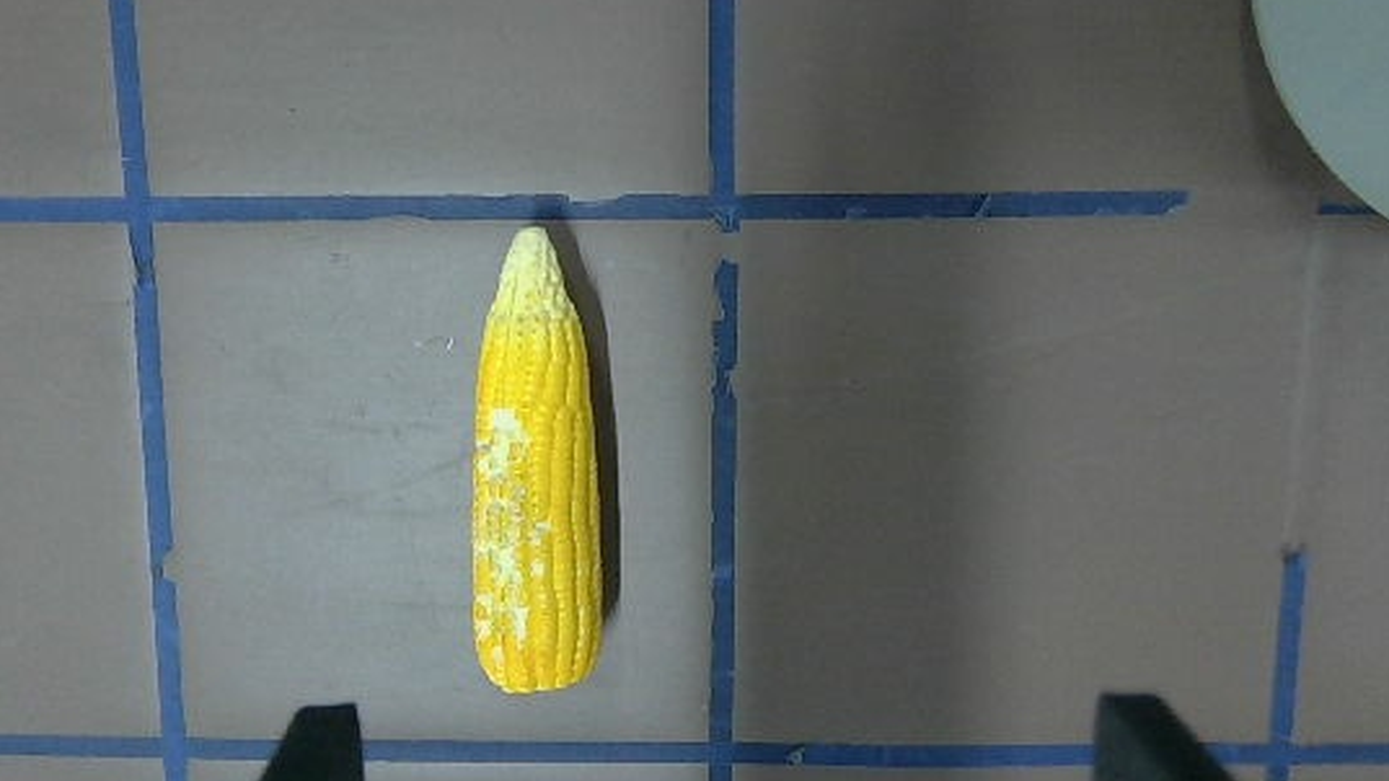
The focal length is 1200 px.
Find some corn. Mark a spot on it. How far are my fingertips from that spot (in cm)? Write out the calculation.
Where the fingertips would meet: pixel (718, 729), depth ≈ 16.0 cm
Corn: pixel (534, 422), depth ≈ 45.6 cm
Ahead = object depth − fingertip depth = 45.6 − 16.0 = 29.6 cm
Right of the fingertips ≈ -4.7 cm
Down from the fingertips ≈ -1.1 cm
Straight-line distance = √(ahead² + right² + down²) = √(29.6² + (-4.7)² + (-1.1)²) = 30.0 cm
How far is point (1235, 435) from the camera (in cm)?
49.1
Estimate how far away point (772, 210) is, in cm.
48.1
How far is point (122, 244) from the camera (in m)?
0.490
